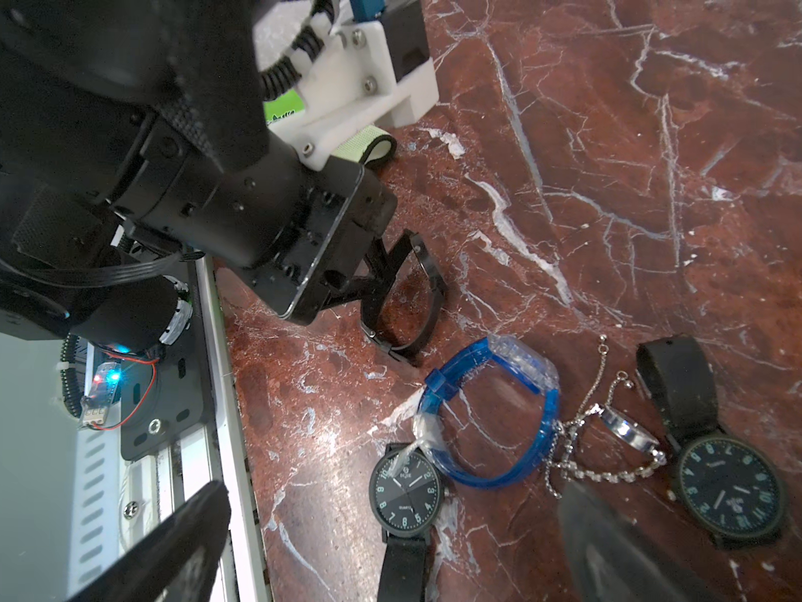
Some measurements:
How far does the black watch at pixel (729, 487) lie from the point of view of this shot?
1) 32 cm
2) 15 cm
3) 150 cm
4) 70 cm

2

How far left or right should I steer the arm to line up with the black watch at pixel (729, 487)?
1) right: 15 cm
2) left: 15 cm

1

